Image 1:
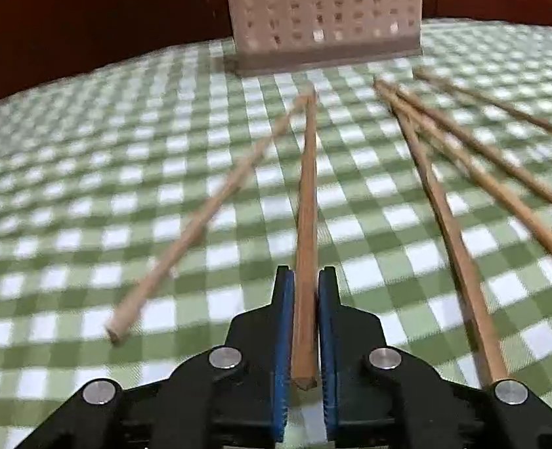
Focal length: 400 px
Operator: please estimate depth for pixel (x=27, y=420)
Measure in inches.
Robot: 5 inches
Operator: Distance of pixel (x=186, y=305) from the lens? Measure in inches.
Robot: 7 inches
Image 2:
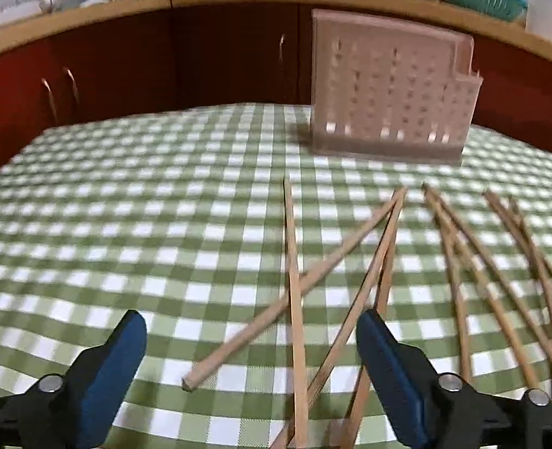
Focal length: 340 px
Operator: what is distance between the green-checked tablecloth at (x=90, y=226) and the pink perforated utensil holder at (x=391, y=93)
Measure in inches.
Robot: 12 inches
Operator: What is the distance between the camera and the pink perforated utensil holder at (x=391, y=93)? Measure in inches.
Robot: 12 inches
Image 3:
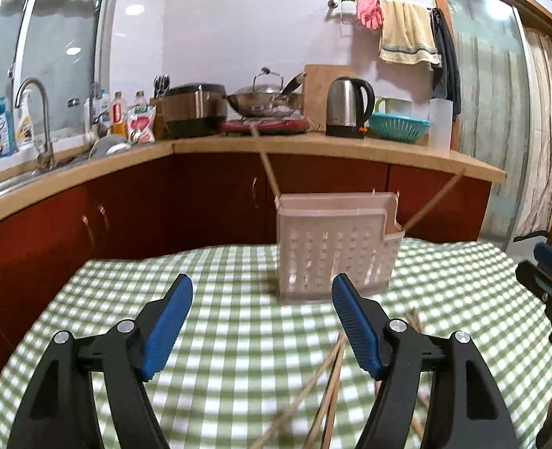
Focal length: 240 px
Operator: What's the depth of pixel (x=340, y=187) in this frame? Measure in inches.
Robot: 27 inches
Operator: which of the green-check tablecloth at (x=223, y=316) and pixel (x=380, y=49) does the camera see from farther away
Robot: pixel (x=380, y=49)
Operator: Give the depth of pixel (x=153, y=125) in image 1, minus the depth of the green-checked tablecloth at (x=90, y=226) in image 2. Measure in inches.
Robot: 2 inches
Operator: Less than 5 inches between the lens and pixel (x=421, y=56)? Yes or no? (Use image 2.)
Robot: no
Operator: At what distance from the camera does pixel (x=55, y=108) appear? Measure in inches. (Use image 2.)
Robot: 20 inches
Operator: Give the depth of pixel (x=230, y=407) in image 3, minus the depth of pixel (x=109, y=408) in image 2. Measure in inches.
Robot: 5 inches
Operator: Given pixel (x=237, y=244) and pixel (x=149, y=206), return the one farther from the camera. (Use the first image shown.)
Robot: pixel (x=149, y=206)
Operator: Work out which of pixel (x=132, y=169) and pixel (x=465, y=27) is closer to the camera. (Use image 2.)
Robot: pixel (x=132, y=169)
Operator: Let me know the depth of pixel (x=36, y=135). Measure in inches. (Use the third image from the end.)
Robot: 13 inches
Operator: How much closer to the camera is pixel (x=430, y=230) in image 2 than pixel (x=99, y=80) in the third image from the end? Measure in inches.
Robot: 6 inches
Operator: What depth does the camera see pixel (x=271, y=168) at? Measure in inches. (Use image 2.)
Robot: 13 inches
